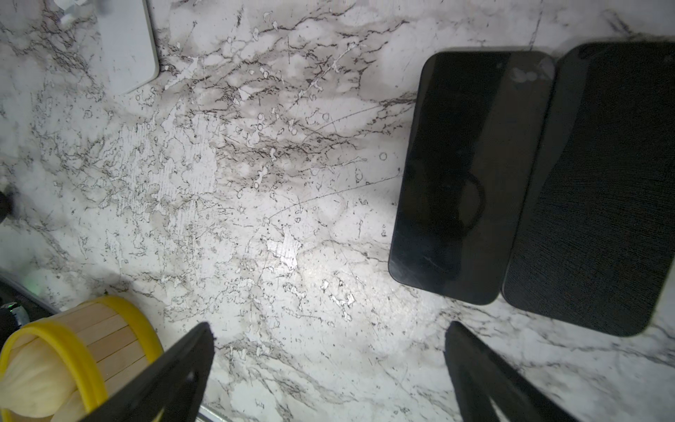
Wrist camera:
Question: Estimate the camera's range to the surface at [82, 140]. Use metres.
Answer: About 0.279 meters

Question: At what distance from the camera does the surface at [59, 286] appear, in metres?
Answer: About 0.319 meters

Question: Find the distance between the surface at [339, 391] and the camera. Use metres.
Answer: About 0.200 meters

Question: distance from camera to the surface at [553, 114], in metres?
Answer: About 0.133 meters

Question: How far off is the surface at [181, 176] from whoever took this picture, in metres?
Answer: About 0.235 meters

